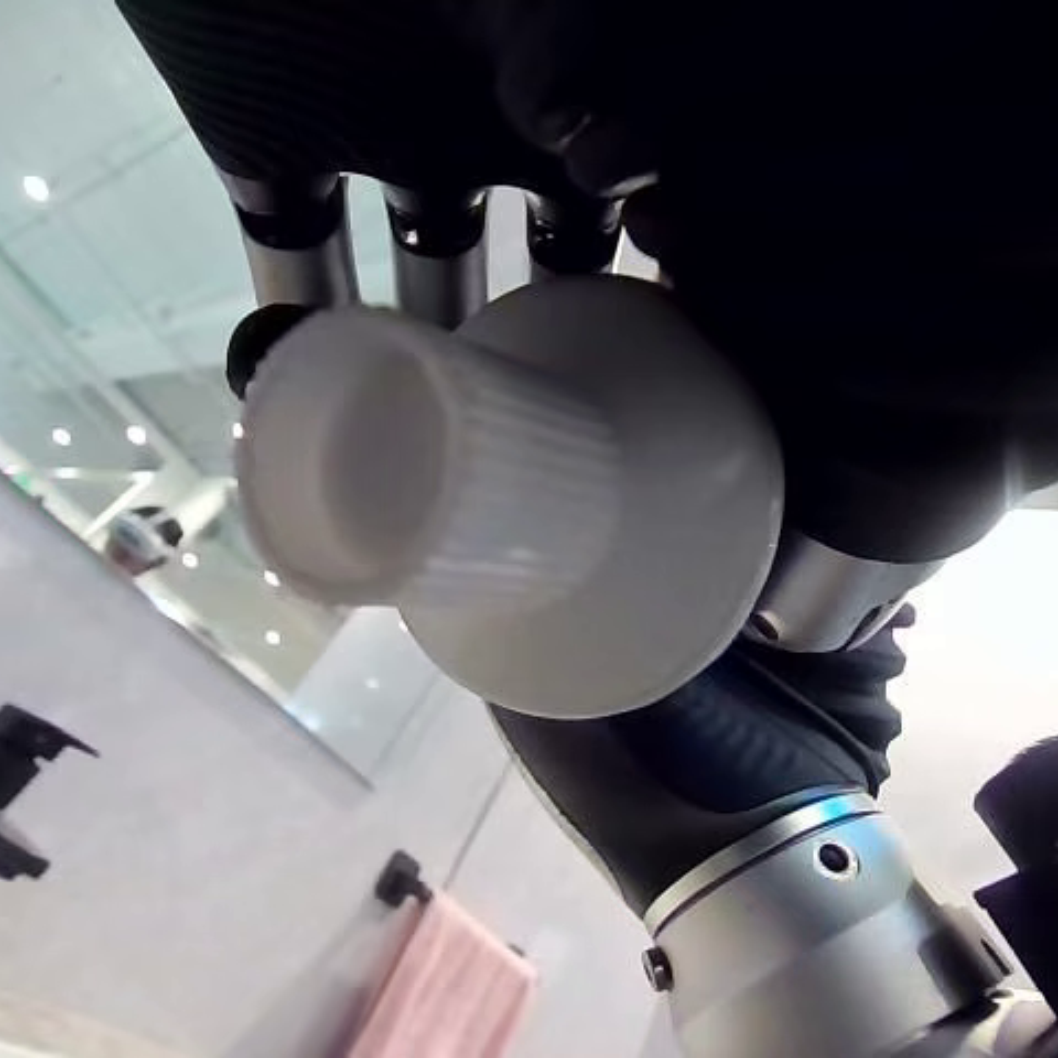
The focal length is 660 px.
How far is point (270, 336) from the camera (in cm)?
9.2
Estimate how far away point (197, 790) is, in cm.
63.8
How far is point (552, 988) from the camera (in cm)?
106.3
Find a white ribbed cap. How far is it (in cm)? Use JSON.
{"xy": [419, 468], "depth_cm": 5.2}
